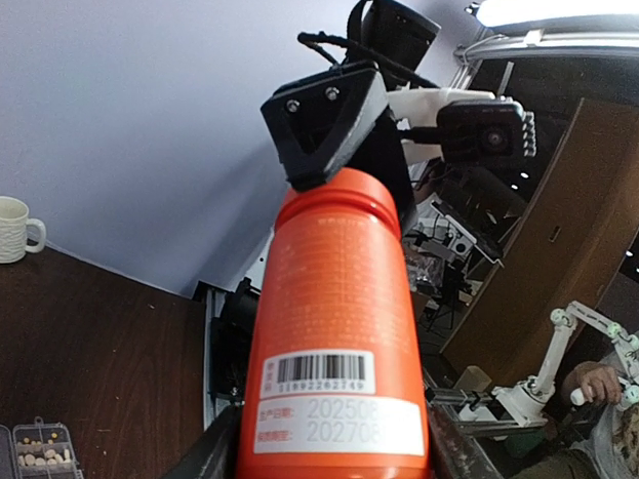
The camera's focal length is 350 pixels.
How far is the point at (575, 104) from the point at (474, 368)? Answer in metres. Around 2.56 meters.
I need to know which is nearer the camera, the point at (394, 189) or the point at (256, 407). The point at (256, 407).
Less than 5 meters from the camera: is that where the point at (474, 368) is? Yes.
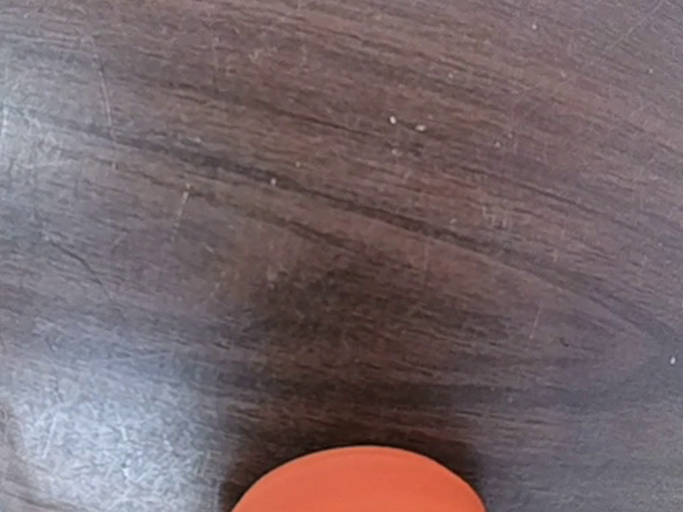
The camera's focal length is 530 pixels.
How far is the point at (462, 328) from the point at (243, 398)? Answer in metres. Around 0.04 meters.
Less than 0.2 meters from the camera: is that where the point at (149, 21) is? Yes.
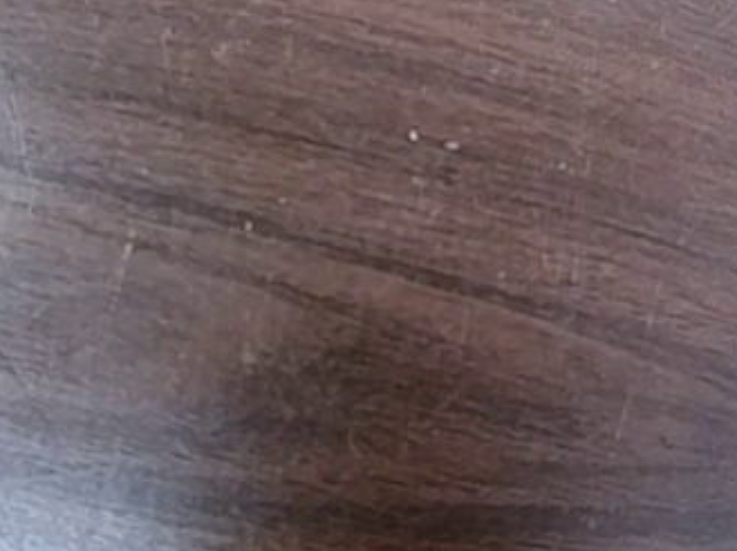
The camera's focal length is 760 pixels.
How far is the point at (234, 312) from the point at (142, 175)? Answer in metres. Around 0.02 meters.
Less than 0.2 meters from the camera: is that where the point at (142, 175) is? Yes.
